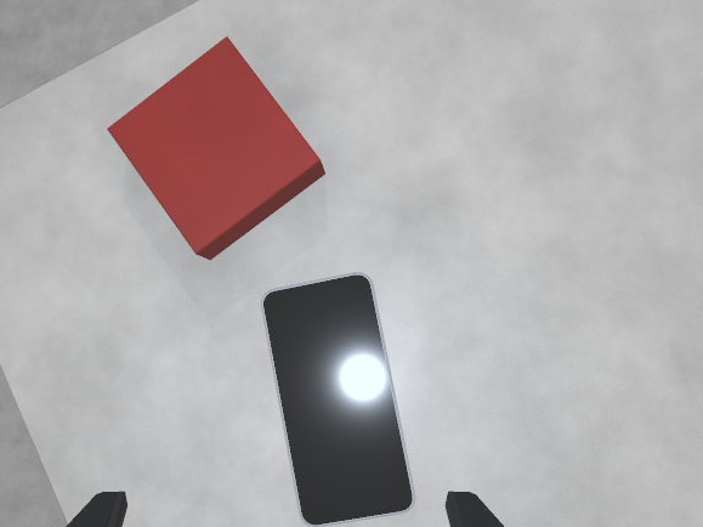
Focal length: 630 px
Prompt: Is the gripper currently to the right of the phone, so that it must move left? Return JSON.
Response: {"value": false}

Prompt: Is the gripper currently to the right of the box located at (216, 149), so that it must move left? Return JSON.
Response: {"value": true}

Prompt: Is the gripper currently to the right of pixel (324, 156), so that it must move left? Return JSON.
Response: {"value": false}

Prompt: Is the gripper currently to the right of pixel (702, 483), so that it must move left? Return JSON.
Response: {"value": false}

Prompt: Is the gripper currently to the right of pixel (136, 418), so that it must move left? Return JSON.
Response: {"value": true}

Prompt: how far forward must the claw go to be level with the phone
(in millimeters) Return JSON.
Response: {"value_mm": 214}

